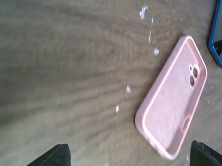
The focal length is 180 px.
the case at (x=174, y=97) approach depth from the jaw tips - 12.9 cm
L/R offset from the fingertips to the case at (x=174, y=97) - right by 5.5 cm
